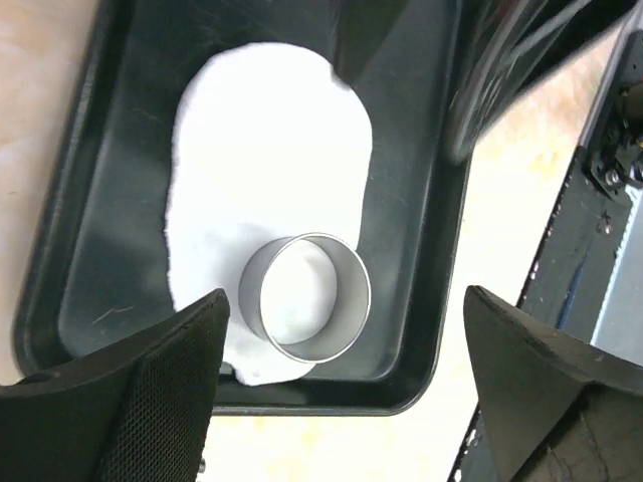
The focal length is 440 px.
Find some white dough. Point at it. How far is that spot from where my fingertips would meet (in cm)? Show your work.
Where the fingertips would meet: pixel (348, 297), depth ~ 14.9 cm
White dough: pixel (271, 131), depth ~ 24.9 cm
Forward = object depth - fingertip depth = 24.9 - 14.9 = 10.0 cm
Right of the fingertips ~ -4.4 cm
Down from the fingertips ~ -8.2 cm
Straight-line distance = sqrt(forward**2 + right**2 + down**2) = sqrt(10.0**2 + (-4.4)**2 + (-8.2)**2) = 13.7 cm
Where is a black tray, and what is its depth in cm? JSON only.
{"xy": [94, 291], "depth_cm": 21.0}
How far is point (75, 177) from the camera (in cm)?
20.3
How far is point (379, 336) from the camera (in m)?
0.30
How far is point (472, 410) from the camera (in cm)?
35.8
